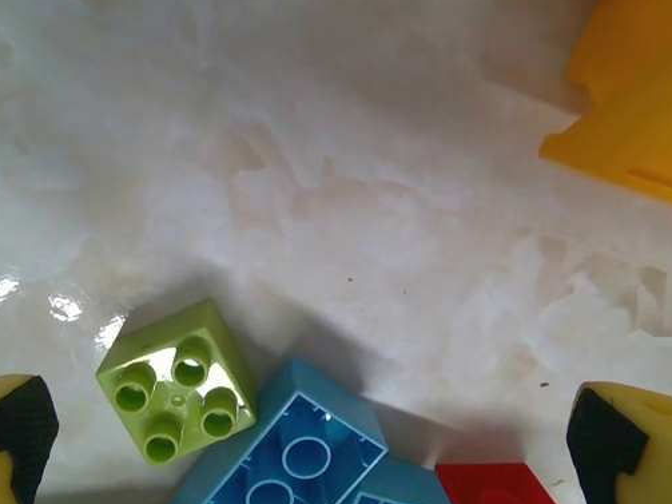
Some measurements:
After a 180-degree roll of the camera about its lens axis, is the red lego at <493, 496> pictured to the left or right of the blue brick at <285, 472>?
Left.
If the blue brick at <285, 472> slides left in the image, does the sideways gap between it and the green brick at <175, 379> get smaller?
Yes.
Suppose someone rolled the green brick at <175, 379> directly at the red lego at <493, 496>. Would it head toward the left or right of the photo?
Right.
